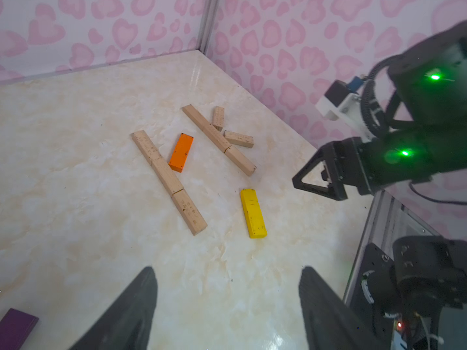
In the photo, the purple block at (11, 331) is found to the left of the gripper.
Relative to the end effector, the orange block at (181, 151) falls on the left.
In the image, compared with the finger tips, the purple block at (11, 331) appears lower.
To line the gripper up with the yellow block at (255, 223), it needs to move 0.05 meters right.
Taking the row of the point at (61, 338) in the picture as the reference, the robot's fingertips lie above it.
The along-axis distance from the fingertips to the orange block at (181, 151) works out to 0.34 meters.
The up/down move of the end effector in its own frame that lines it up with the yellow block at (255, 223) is 0.20 meters down.
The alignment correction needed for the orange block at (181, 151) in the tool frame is 0.10 meters left and 0.11 meters down.
